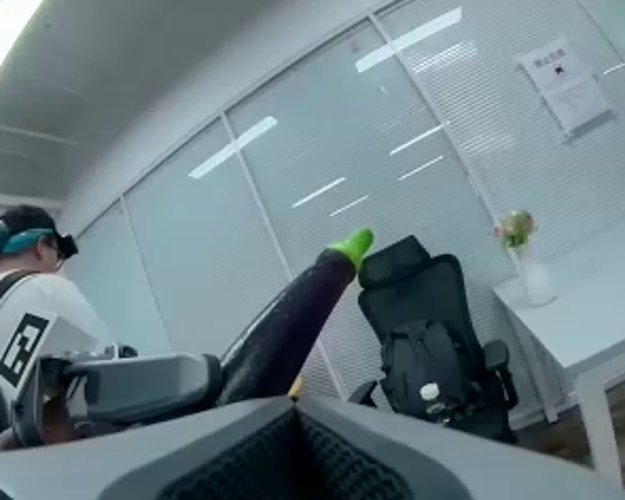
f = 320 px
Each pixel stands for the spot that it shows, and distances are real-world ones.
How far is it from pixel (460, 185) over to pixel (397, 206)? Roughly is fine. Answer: Roughly 1 foot.
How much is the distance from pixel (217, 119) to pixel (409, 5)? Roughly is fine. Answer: Roughly 5 feet.
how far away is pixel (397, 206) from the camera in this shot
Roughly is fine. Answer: Roughly 5 feet.
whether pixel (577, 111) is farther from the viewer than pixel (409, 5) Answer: No.
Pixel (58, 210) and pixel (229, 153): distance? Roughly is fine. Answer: Roughly 7 feet.
